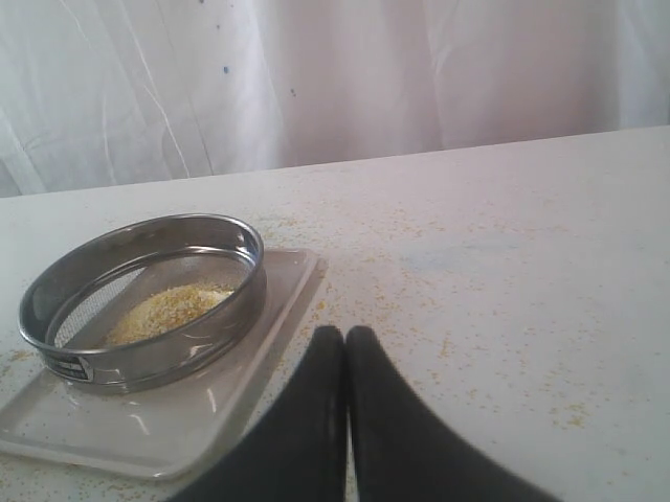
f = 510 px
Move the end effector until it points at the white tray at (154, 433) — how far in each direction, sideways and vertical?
12.1 centimetres left; 18.0 centimetres down
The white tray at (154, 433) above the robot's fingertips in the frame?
no
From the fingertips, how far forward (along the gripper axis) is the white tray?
approximately 18.4 centimetres
